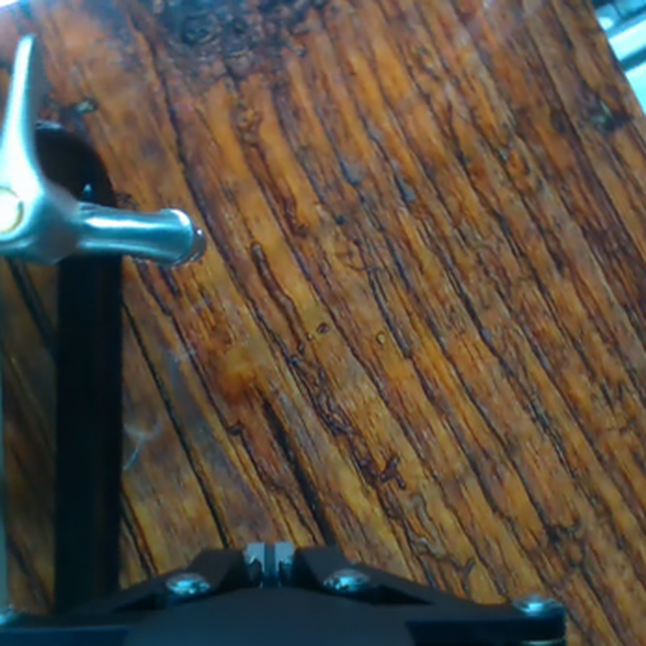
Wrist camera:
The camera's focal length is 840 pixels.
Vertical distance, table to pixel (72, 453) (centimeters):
3.2
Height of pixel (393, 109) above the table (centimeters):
0.0
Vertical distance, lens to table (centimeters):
46.2
